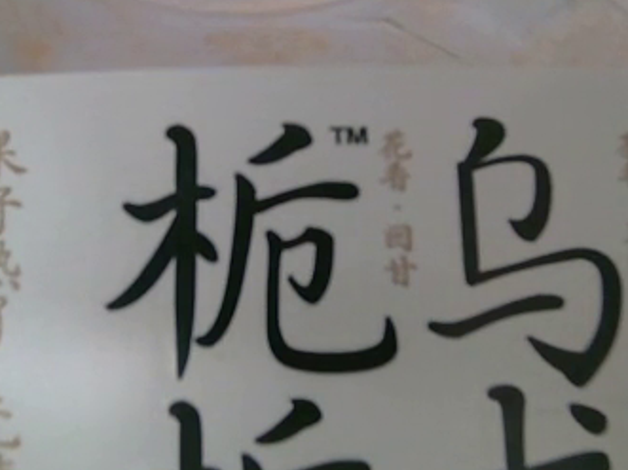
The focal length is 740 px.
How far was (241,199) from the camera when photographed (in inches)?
2.15

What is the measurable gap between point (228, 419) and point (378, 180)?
0.067 ft

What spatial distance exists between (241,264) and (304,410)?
0.037 feet

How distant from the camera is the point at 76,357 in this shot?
0.05m

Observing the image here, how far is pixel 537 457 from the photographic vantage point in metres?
0.06

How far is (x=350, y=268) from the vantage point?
0.181ft

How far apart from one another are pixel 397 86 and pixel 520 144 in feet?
0.04

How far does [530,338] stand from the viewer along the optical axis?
5.7cm

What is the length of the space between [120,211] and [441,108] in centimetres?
2.5

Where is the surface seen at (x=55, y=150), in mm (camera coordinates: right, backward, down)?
(-19, -53, -6)

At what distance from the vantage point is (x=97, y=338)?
0.05 meters

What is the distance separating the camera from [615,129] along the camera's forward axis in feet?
0.19

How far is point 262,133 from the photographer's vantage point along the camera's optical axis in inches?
2.17

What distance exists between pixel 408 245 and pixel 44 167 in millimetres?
27

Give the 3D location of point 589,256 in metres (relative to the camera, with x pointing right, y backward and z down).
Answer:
(0.021, -0.058, 0.002)

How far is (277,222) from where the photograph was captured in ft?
0.18

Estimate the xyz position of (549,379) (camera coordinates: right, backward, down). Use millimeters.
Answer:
(17, -57, 11)
